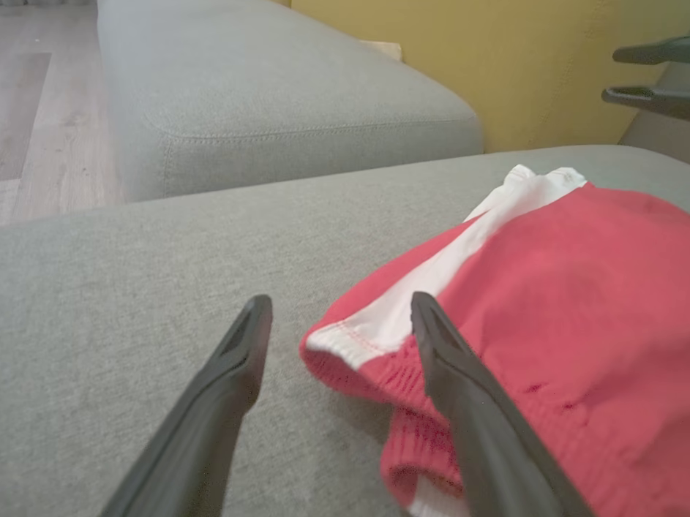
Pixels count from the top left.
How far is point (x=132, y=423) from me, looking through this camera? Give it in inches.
4.7
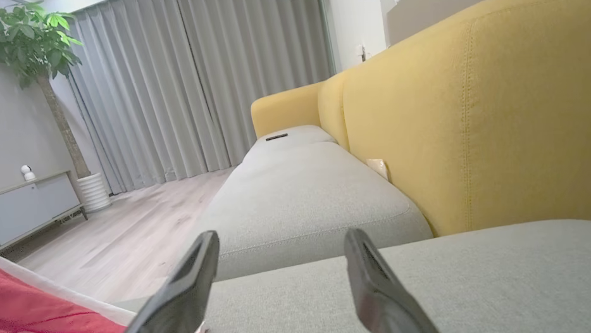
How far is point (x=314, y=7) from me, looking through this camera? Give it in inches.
144.5
